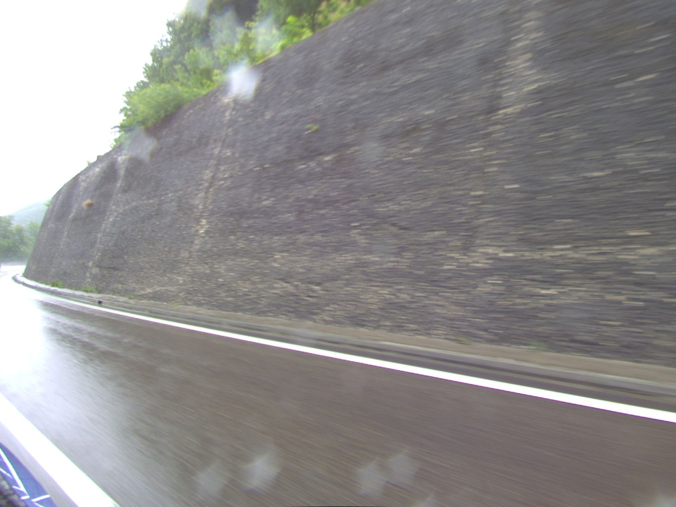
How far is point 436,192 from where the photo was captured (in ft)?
26.0

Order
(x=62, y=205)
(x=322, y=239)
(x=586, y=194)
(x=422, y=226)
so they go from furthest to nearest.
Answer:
(x=62, y=205) → (x=322, y=239) → (x=422, y=226) → (x=586, y=194)

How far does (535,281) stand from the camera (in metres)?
6.36

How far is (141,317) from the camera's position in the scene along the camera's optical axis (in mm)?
11899

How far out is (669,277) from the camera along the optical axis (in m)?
5.32

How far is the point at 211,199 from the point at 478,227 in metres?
9.44

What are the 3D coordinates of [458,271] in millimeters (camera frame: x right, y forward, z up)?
(2072, 7223, -289)

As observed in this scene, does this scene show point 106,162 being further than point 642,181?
Yes

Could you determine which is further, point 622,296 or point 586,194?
point 586,194

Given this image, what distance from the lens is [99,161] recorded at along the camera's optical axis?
2773 centimetres

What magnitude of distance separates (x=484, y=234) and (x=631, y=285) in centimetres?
221

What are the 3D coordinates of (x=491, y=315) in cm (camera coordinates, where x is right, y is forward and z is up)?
(242, 663, -95)

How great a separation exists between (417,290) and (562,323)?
8.11 ft

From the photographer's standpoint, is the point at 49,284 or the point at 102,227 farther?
the point at 49,284

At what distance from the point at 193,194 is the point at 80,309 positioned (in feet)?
17.3

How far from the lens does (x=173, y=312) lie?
13499 millimetres

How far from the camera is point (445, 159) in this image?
8.02 meters

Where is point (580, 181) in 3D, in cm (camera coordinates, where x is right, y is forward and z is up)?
(364, 630, 105)

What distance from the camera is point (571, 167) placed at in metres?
6.31

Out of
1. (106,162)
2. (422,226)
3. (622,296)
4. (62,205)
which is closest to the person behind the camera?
(622,296)

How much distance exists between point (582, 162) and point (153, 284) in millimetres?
13748

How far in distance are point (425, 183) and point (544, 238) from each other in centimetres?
252

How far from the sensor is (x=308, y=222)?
10.2m
